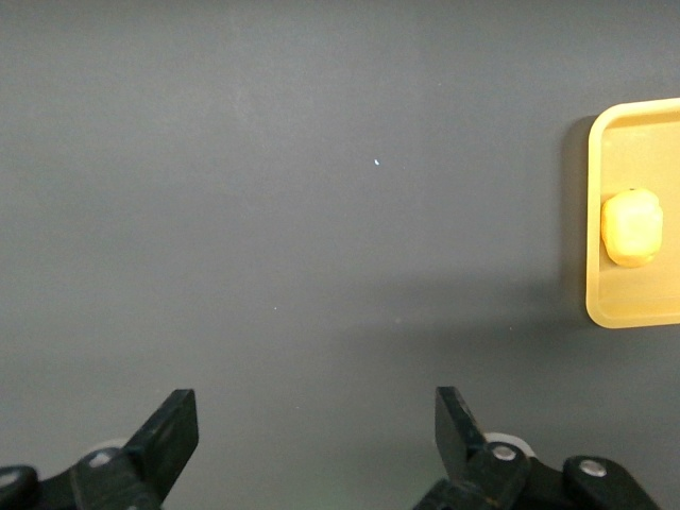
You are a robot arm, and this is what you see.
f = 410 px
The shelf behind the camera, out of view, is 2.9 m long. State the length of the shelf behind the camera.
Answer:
The shelf is 2.9 m long.
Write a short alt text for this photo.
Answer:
A yellow tray holding a rounded yellow object sits on a grey surface, with black gripper parts along the bottom edge.
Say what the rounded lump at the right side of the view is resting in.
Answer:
A yellow tray
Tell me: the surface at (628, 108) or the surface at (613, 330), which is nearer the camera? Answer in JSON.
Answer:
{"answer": "surface at (628, 108)"}
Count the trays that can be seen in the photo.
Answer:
There is one tray.
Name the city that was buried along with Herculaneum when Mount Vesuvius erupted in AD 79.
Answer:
Pompeii
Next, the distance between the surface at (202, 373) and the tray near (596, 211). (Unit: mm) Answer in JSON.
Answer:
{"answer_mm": 538}
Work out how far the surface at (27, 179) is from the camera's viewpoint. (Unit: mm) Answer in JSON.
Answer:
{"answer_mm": 508}
